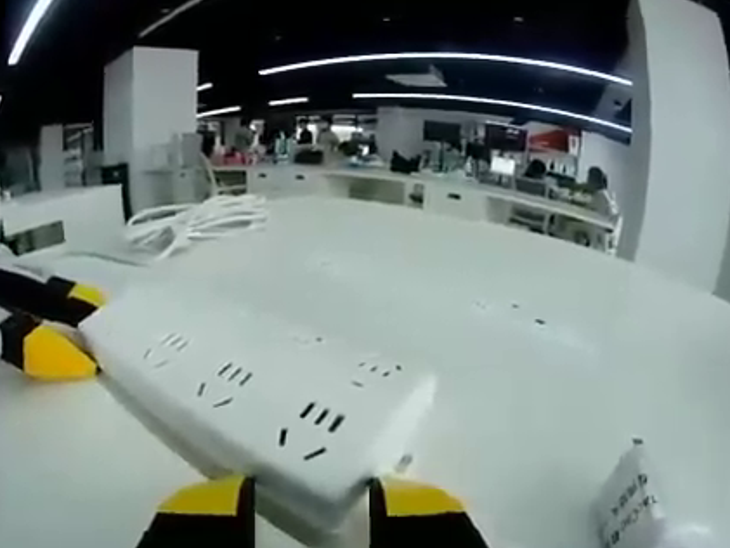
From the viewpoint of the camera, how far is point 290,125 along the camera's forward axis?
4769 millimetres

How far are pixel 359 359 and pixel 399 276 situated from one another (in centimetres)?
24.1

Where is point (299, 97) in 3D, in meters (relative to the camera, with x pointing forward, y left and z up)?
(4.732, 0.842, 2.529)

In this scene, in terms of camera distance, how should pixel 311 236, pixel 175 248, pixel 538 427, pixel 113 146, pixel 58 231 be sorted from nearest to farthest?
pixel 538 427 → pixel 175 248 → pixel 311 236 → pixel 58 231 → pixel 113 146

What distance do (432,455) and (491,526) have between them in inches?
1.86

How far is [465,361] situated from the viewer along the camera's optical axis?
24.1 cm

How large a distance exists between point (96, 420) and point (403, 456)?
0.514ft

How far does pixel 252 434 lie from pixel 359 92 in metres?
5.35

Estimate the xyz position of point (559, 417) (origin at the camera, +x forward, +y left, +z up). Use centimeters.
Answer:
(18.9, -12.2, -8.1)

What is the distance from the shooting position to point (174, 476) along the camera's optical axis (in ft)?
0.40

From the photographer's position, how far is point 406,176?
261.8 centimetres

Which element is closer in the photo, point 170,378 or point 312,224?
point 170,378

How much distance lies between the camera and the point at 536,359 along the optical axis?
25.3cm

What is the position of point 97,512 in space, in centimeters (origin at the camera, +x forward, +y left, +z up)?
(9.1, 10.2, -9.1)

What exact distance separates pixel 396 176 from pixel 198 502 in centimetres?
260.1

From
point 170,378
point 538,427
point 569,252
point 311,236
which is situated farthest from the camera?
point 569,252

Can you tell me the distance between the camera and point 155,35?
3.22 m

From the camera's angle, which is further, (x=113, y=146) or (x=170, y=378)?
(x=113, y=146)

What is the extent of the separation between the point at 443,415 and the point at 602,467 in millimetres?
101

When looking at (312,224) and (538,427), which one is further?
(312,224)

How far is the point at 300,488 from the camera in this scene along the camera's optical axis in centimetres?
10.7

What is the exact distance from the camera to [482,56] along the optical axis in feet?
12.20

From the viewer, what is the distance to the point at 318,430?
125mm
